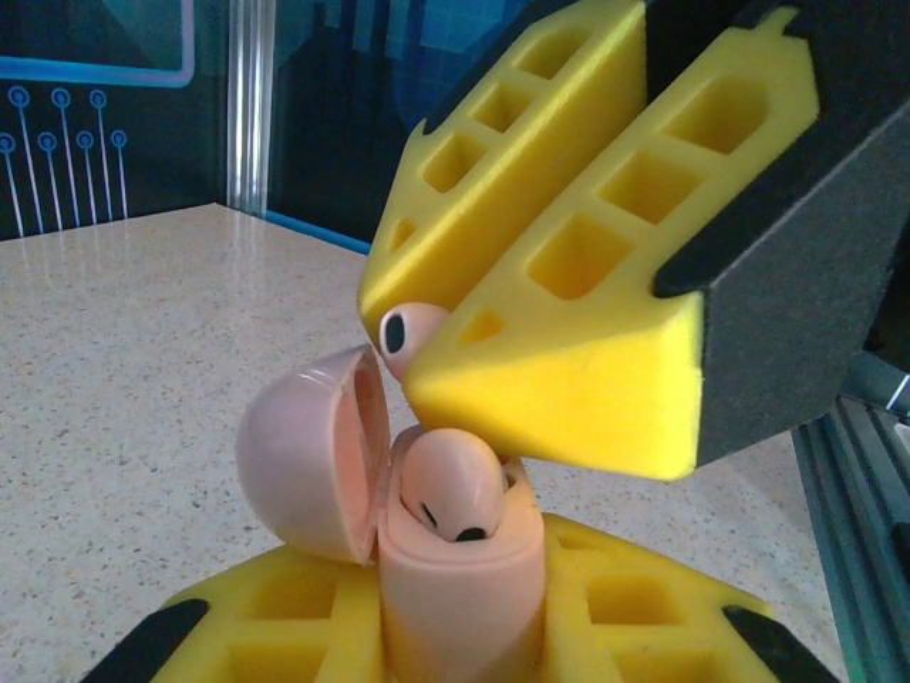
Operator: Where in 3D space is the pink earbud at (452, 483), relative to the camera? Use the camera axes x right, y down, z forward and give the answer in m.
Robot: (0.000, 0.016, 0.063)
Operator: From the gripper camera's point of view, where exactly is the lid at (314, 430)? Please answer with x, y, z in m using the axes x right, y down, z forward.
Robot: (-0.015, 0.010, 0.060)
